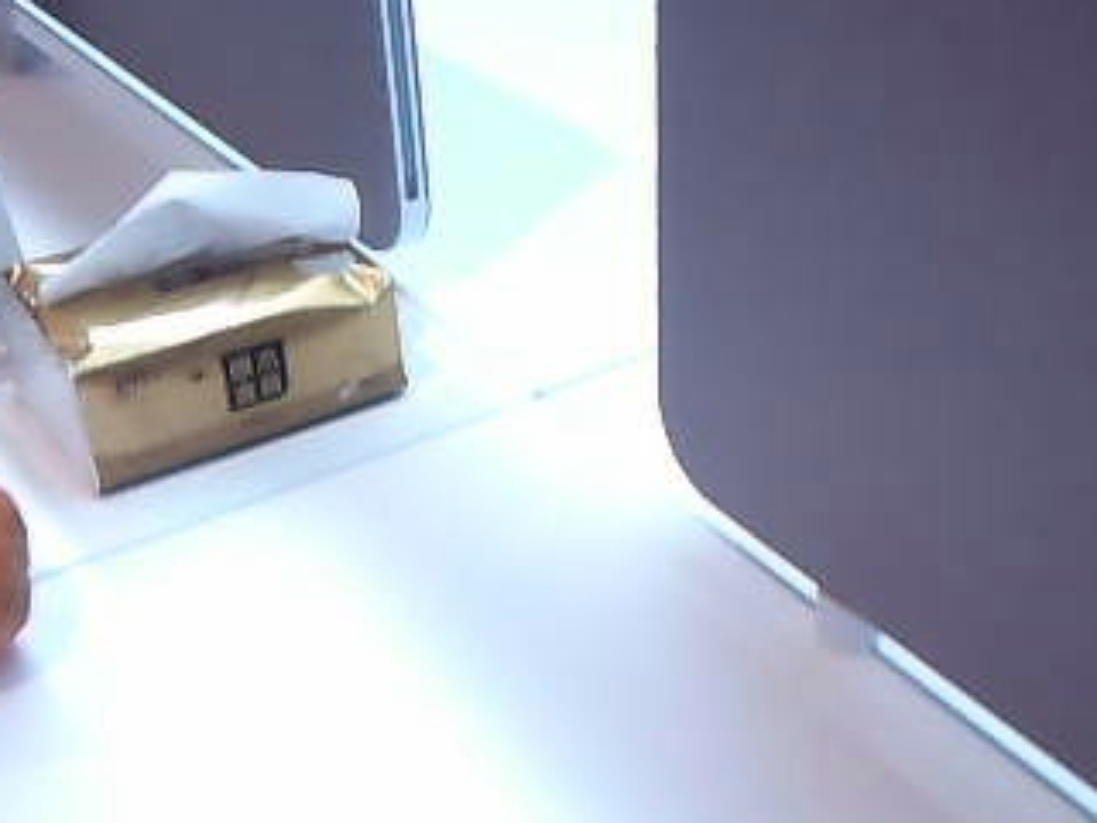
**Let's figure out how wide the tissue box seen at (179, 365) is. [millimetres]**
76

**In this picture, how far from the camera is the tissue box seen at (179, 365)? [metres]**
0.603

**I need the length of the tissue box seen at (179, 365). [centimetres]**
15.6

